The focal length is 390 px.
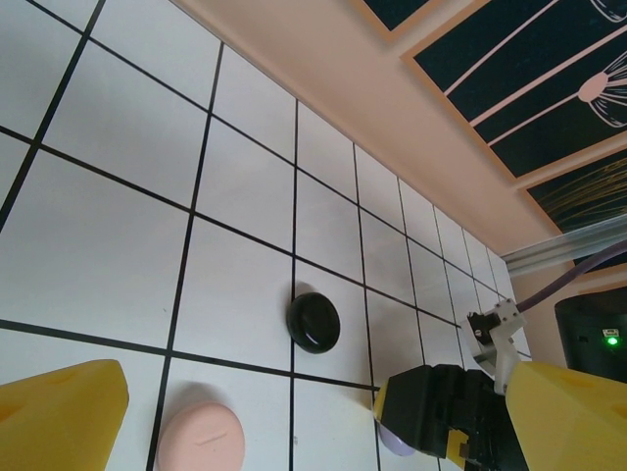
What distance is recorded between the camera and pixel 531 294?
81.5 cm

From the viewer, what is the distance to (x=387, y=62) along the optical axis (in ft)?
1.442

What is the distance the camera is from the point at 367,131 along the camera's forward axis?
52.6 cm

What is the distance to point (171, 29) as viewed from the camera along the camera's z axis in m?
0.332

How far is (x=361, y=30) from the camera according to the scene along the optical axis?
16.04 inches

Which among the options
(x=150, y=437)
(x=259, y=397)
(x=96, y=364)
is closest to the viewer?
(x=96, y=364)

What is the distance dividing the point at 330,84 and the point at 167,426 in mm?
395

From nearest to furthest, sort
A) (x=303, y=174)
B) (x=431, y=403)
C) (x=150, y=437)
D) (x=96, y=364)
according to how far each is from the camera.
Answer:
(x=96, y=364), (x=150, y=437), (x=431, y=403), (x=303, y=174)

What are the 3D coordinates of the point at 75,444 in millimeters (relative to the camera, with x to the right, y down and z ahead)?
(-46, 41, 75)

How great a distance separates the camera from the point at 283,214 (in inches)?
13.84

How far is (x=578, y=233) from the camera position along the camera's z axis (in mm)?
763

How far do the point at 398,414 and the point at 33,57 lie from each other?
347mm

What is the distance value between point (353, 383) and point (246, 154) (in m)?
0.221

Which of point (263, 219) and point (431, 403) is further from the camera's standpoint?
point (263, 219)

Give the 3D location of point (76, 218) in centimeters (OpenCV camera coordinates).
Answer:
(-13.4, -1.1, 22.0)

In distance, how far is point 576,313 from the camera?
0.229m

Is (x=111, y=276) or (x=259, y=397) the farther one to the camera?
(x=259, y=397)

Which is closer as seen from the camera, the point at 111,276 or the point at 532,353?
the point at 111,276

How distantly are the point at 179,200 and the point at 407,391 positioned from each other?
0.223 meters

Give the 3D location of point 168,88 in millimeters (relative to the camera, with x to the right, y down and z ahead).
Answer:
(-113, -118, 306)

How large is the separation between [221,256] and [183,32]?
20.9cm

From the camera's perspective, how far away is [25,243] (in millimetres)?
197

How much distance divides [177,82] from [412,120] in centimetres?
31.6
